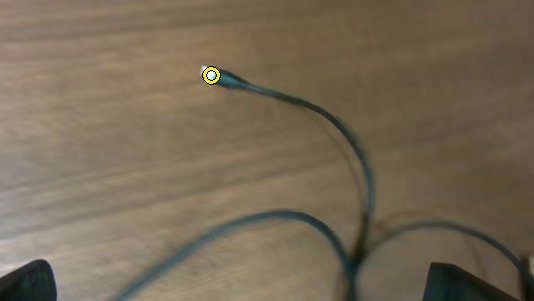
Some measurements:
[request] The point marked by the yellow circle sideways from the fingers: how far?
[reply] Should be 2.5 cm to the left.
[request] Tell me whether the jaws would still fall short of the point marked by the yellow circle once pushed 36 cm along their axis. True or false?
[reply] false
